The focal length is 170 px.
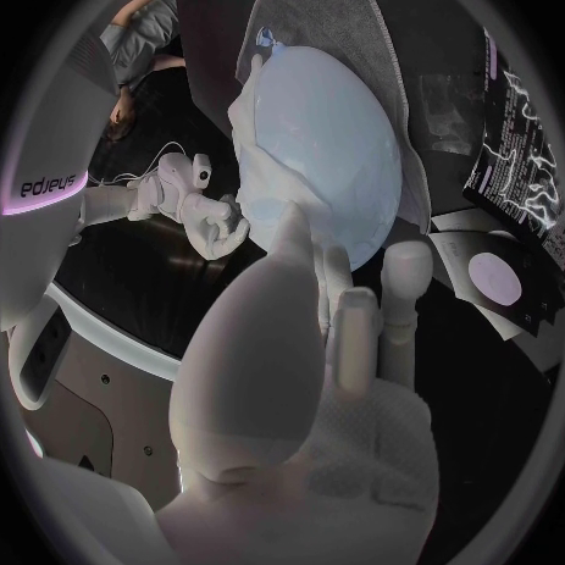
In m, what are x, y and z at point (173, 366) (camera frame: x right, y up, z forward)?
(-1.158, -0.714, 1.445)

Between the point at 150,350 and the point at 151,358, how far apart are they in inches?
2.72

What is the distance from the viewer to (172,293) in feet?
4.046

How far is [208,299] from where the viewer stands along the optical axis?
141.6 cm

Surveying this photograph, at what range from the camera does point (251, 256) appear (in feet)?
4.607

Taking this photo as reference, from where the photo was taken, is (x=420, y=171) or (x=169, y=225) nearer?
(x=420, y=171)

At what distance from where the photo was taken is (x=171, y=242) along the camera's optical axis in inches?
42.02

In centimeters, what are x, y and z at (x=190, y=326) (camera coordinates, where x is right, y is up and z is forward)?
(-89.9, -34.4, 145.2)

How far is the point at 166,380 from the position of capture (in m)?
1.295

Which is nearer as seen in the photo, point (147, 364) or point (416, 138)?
point (416, 138)

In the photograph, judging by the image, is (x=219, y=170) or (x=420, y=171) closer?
(x=420, y=171)

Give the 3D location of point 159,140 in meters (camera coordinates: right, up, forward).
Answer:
(-0.763, 0.692, 0.699)

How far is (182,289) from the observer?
49.76 inches

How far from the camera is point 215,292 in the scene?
4.587 feet

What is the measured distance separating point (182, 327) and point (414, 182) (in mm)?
1763

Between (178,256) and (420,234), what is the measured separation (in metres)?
1.399

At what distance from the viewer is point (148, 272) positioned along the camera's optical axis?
106.3 centimetres

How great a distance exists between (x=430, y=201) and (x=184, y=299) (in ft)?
5.185

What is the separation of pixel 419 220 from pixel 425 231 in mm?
16

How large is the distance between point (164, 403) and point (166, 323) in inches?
23.82

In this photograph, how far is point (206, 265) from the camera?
4.177ft
